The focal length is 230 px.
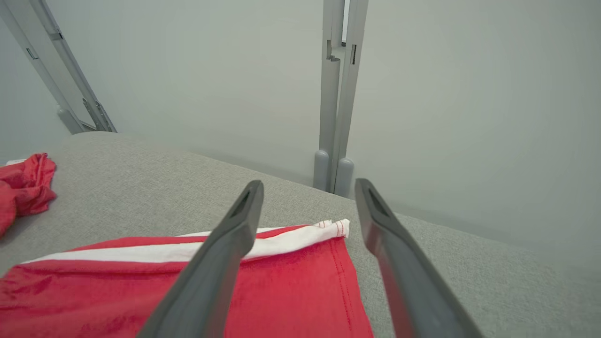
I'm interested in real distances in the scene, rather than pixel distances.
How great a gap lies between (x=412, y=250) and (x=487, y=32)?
441mm

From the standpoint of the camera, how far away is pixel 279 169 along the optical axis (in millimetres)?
688

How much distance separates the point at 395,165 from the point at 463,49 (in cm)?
25.4

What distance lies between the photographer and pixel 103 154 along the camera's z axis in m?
0.409

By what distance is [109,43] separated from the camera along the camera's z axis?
2.117 feet

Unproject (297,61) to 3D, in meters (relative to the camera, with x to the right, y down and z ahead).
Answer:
(-0.006, -0.226, 0.488)

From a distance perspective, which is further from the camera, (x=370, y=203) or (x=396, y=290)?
(x=370, y=203)

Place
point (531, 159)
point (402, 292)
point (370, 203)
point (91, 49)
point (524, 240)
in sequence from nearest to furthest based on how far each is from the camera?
point (402, 292) < point (370, 203) < point (531, 159) < point (524, 240) < point (91, 49)

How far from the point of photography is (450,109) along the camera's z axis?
16.74 inches

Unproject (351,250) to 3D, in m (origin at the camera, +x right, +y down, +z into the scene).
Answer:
(0.060, 0.096, 0.269)

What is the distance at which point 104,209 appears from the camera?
0.299m

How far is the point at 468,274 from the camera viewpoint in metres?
0.252

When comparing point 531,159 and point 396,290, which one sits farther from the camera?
point 531,159

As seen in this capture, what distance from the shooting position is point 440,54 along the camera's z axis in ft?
1.258

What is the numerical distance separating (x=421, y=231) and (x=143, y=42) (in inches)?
30.43

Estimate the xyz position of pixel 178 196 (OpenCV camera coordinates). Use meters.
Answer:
(-0.171, 0.041, 0.323)

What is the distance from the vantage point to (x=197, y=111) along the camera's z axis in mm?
671

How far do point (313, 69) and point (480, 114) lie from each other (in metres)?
0.326

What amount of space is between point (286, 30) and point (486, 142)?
445mm

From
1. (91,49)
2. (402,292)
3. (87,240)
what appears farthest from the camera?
(91,49)

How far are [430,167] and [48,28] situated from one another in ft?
3.930

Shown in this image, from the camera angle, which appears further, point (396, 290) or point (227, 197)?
point (227, 197)

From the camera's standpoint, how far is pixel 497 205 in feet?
1.630
